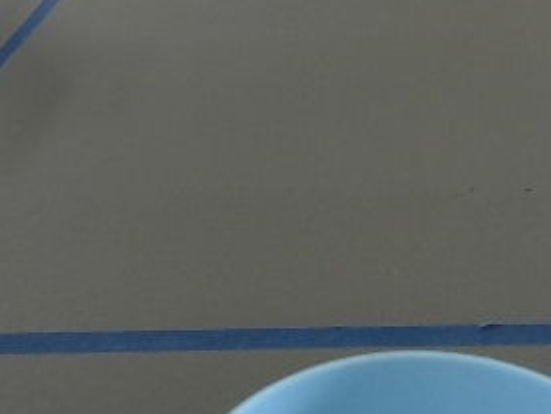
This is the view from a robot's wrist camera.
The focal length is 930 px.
Estimate depth: the spot at <458, 263>.
(A) 17 centimetres
(B) 60 centimetres
(C) 114 centimetres
(D) 32 centimetres
D
between the spot at <281, 98> and the spot at <444, 253> which is further from camera
(A) the spot at <281, 98>
(B) the spot at <444, 253>
A
camera to the spot at <90, 367> distance pls
(A) 29 centimetres
(B) 49 centimetres
A
Work out how far the spot at <90, 367> is from the spot at <263, 20>.
(A) 3 centimetres
(B) 6 centimetres
(C) 13 centimetres
(D) 28 centimetres
D
Is the distance from the camera to the spot at <263, 20> smaller than the distance from the camera to the spot at <422, 86>?
(A) Yes
(B) No
B
Find the distance between the spot at <394, 74> and the camera.
(A) 21 centimetres
(B) 44 centimetres
B
